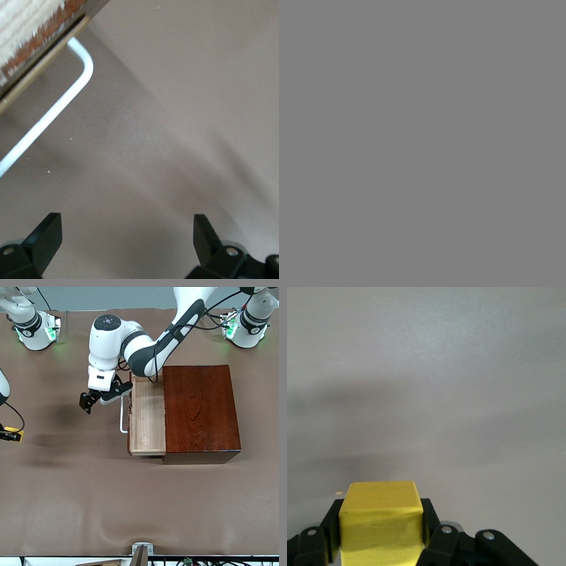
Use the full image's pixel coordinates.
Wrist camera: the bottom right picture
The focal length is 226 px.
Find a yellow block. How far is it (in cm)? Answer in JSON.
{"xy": [380, 523], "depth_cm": 12.7}
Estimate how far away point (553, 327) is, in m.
0.255
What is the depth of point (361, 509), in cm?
12.8
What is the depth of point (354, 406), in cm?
27.1
